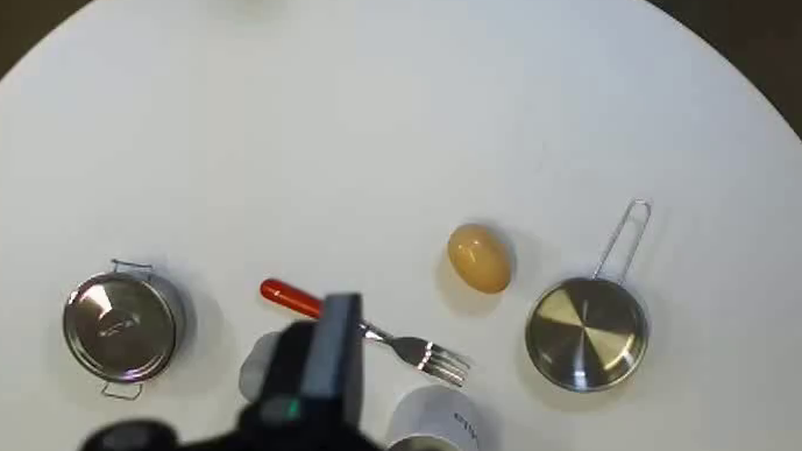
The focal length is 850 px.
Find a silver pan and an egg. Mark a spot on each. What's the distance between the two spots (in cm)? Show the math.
Silver pan: at (586, 333), depth ≈ 69.8 cm
Egg: at (478, 258), depth ≈ 67.5 cm
Difference in the image plane ≈ 10.9 cm
Depth difference = 69.8 - 67.5 = 2.3 cm
Straight-line distance = √(difference in the image plane² + depth difference²) = √(10.9² + 2.3²) = 11.1 cm
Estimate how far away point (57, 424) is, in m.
0.806
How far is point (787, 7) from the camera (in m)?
1.401
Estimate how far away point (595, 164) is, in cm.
69.6
